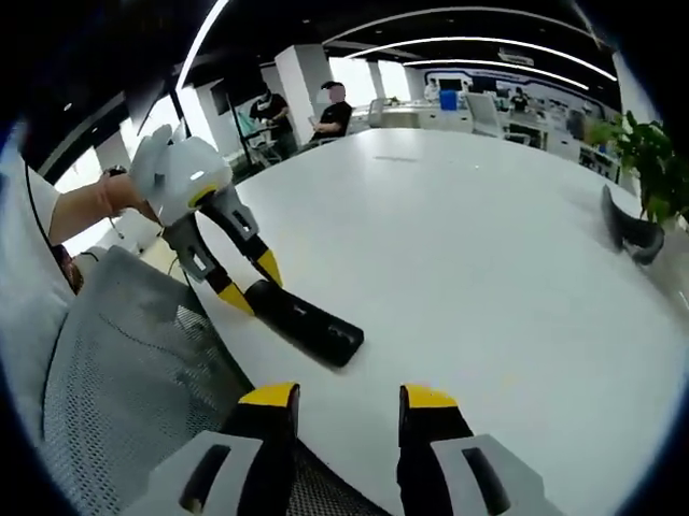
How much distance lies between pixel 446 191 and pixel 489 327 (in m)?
0.277

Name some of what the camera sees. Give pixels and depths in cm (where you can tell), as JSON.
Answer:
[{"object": "plant", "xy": [645, 162]}, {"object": "grey mesh chair", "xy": [129, 364]}, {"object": "dark holder", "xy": [630, 231]}, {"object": "remote", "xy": [307, 323], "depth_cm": 20.0}]

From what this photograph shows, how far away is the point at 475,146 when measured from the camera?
58.9 centimetres

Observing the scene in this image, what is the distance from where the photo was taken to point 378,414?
140 mm

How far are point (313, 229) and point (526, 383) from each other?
1.091 feet

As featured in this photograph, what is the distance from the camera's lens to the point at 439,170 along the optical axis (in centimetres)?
44.3

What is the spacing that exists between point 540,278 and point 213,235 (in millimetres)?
571

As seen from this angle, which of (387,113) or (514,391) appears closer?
(514,391)

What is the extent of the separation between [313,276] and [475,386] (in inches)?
7.94

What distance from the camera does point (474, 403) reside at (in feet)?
0.416

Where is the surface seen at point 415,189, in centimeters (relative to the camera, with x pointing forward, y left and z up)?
(38.1, -12.5, 16.0)

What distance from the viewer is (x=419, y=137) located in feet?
2.494

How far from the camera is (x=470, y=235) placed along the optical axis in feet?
0.850

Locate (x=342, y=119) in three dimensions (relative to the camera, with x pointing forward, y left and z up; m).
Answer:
(1.787, 0.034, 1.497)

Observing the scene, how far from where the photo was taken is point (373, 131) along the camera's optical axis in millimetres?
1018

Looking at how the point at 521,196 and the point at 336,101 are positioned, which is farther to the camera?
the point at 336,101

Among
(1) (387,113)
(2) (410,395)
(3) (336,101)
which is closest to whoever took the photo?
(2) (410,395)

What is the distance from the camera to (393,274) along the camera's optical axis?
0.782 ft
